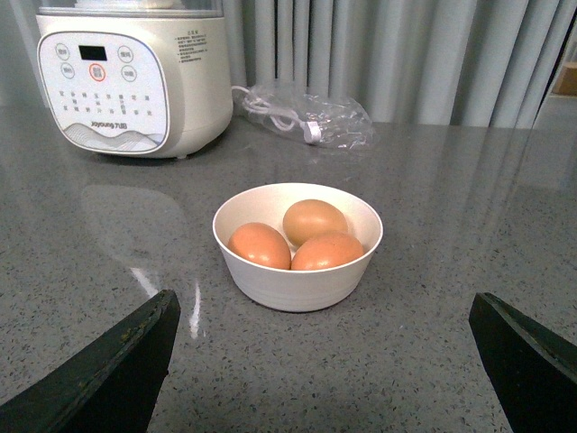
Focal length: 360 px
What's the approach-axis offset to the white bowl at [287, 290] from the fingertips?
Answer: 0.092 m
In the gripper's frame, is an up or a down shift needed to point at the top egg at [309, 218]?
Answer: Down
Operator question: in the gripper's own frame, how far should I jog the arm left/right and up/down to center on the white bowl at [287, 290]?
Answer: Left by 0.010 m, down by 0.076 m
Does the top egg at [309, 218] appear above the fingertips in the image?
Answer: Yep
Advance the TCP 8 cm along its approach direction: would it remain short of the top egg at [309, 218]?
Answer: Yep
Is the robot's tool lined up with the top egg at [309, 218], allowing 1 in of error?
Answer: Nope
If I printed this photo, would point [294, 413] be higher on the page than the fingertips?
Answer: Nope
